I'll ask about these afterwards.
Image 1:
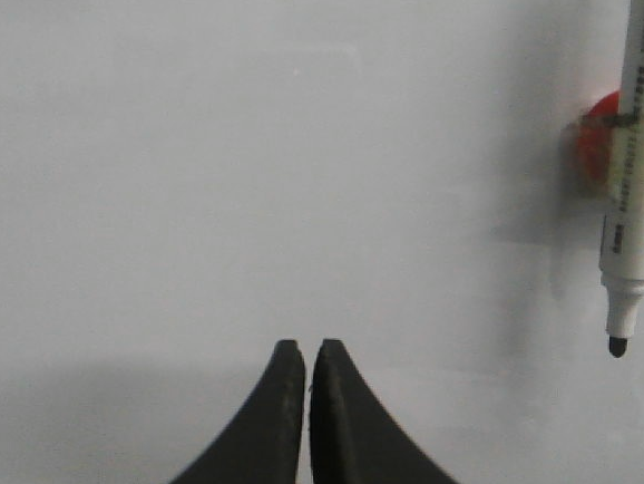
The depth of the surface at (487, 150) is 6.8 inches.
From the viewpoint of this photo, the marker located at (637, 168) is 5.6 inches away.
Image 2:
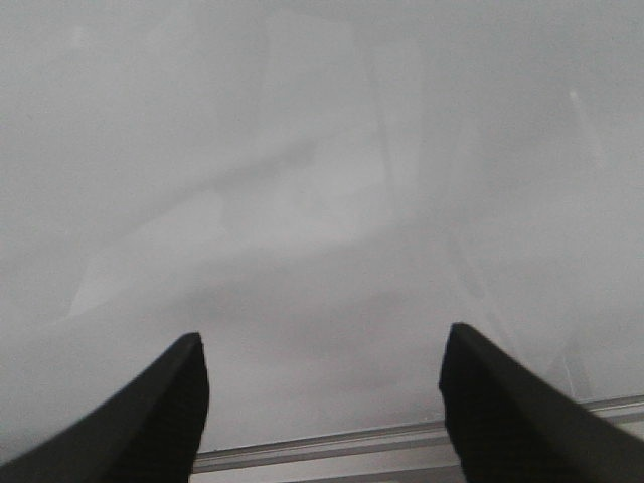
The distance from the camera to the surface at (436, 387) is 9.8 inches.
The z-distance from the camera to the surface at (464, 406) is 4.0 inches.
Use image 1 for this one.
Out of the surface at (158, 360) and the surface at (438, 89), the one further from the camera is the surface at (158, 360).
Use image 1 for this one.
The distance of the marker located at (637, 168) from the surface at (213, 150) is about 4.8 inches.
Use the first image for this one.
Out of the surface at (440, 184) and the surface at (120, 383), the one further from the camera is the surface at (120, 383).
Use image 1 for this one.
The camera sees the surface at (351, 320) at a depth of 7.5 inches.
